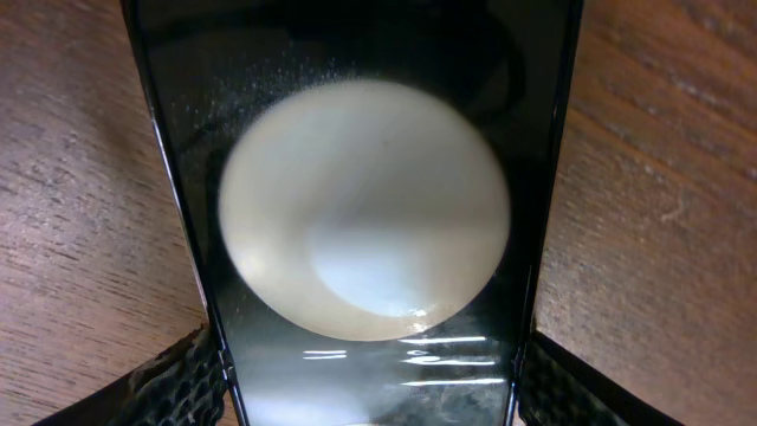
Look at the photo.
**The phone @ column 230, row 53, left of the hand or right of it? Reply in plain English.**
I'd say left.

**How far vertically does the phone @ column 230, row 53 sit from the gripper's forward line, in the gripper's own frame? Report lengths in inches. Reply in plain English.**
Around 2.7 in up, I think.

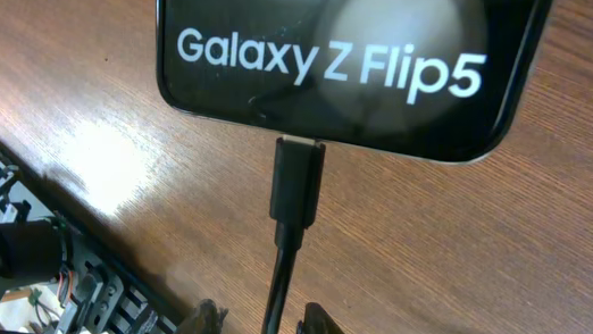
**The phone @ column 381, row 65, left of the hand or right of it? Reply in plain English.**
I'd say right.

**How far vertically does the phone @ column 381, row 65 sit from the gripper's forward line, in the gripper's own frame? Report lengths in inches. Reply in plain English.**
Around 2.5 in up, I think.

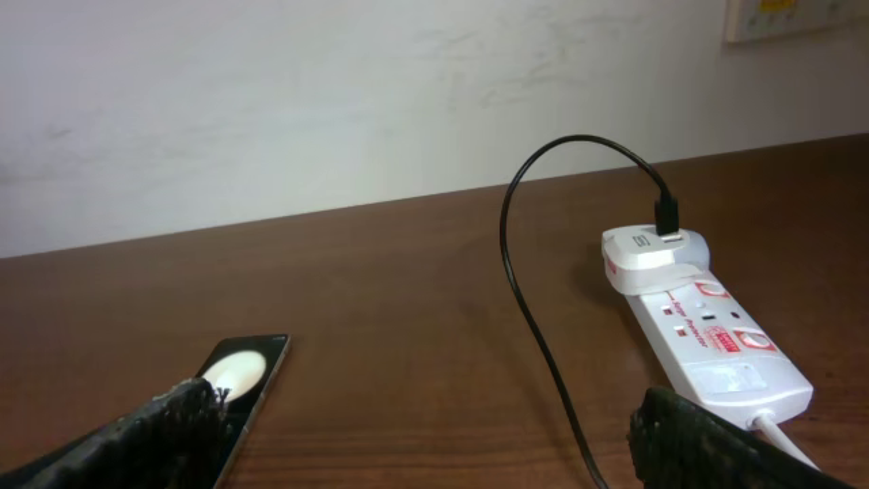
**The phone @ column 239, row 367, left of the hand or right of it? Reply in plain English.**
I'd say left.

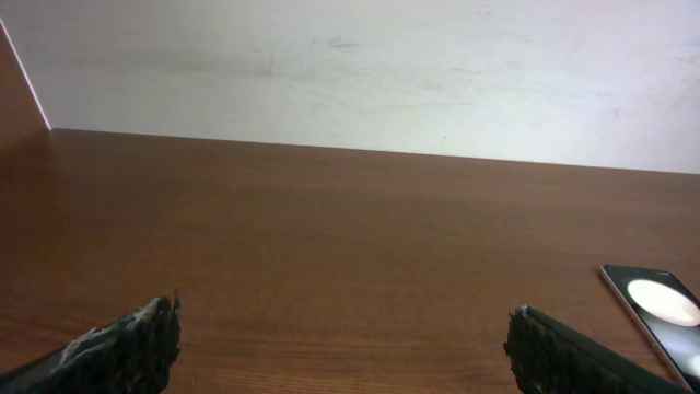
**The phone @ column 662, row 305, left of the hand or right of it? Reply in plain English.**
I'd say right.

